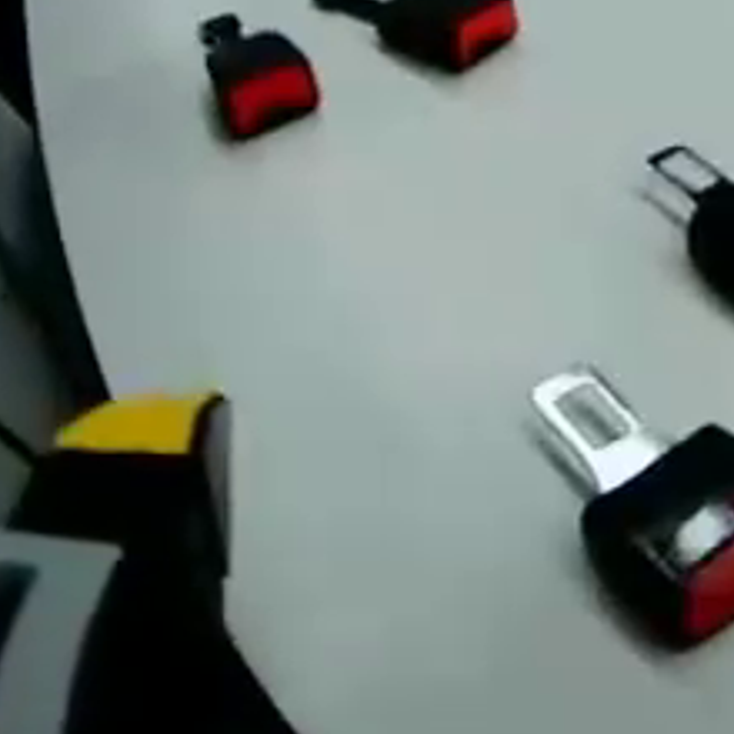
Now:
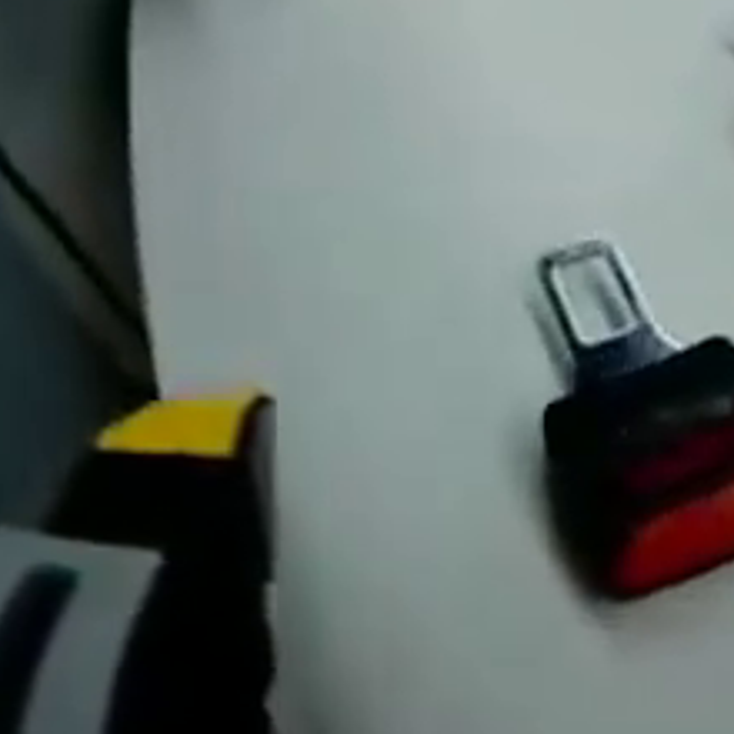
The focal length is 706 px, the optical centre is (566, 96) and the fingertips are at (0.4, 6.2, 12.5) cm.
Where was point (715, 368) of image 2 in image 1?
[717, 448]
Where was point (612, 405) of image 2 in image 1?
[643, 487]
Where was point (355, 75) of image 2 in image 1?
[306, 250]
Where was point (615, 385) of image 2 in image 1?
[640, 473]
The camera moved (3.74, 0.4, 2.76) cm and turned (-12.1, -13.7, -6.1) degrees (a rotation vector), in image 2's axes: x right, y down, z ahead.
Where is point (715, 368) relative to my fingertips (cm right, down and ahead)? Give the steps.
In image 1: (717, 448)
Lens distortion: large, but it mostly cancels out here
With the camera's turn undone = (717, 448) rotated by (12.1, 13.7, 6.1) degrees = (854, 318)
Shift in x = 854 - 715 = 139 px
Pixels from centre = 854 - 566 = 288 px
Depth = (focal length * move right - pixels from centre * move ahead) / shift = (706 * 3.74 - 288 * 2.76) / 139 = (2640.44 - 794.88) / 139 = 1845.56 / 139 = 13.3 cm
Right of the camera ≈ 3.0 cm
Down from the camera ≈ 5.5 cm
From the fingertips = (right, down, depth) - fingertips = (3.0, 5.5, 13.3) - (0.4, 6.2, 12.5) = (2.6, -0.7, 0.8) cm
Between the fingers? maybe
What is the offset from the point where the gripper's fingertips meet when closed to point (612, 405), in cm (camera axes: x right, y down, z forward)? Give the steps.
In image 1: (643, 487)
Lens distortion: large, but it mostly cancels out here
With the camera's turn undone = (643, 487) rotated by (12.1, 13.7, 6.1) degrees = (773, 337)
Shift in x = 773 - 612 = 161 px
Pixels from centre = 773 - 566 = 207 px
Depth = (focal length * move right - pixels from centre * move ahead) / shift = (706 * 3.74 - 207 * 2.76) / 161 = (2640.44 - 571.32) / 161 = 2069.12 / 161 = 12.9 cm
Right of the camera ≈ 0.9 cm
Down from the camera ≈ 6.1 cm
From the fingertips = (right, down, depth) - fingertips = (0.9, 6.1, 12.9) - (0.4, 6.2, 12.5) = (0.5, -0.1, 0.4) cm
Between the fingers? yes
